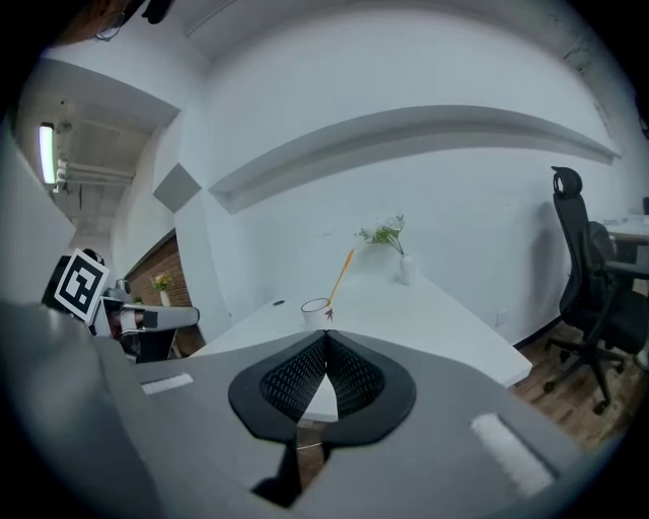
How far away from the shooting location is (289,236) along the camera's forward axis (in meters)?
0.79

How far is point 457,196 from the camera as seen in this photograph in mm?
561

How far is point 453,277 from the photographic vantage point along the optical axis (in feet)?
2.00

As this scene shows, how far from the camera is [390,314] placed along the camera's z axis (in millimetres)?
412

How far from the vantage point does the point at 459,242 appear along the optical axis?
0.58 m

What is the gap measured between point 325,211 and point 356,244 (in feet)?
0.73

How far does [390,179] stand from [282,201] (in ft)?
1.82

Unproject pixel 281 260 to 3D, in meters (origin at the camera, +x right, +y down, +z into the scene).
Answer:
(-0.241, 0.011, 0.815)

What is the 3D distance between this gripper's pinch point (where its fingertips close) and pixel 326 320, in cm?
26.6

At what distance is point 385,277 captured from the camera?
69.4 cm

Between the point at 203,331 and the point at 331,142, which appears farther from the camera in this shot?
the point at 203,331

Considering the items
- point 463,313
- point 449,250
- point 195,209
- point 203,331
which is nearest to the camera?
point 463,313

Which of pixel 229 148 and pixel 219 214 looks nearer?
pixel 229 148

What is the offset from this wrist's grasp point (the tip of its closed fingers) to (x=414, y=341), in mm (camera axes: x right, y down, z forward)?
(198, 126, 173)

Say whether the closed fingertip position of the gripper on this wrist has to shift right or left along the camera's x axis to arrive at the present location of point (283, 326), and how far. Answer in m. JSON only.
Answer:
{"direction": "left", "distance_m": 0.140}

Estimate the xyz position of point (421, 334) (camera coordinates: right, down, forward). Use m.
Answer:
(0.216, 0.172, 0.292)

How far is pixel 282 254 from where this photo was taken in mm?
809

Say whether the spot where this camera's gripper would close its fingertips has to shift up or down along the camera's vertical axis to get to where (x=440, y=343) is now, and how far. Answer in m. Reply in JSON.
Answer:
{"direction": "down", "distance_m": 0.121}

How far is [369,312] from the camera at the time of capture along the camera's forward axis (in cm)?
45.9

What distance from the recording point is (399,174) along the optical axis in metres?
0.62

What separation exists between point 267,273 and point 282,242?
20.5 cm

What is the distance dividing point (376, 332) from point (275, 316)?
421mm

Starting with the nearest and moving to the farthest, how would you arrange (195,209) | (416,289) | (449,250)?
1. (416,289)
2. (449,250)
3. (195,209)

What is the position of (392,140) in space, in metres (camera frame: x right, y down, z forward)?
(0.328, -0.574, 0.603)

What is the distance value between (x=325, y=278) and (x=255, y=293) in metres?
0.47

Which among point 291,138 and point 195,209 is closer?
point 291,138

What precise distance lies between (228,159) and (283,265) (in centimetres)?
65.5
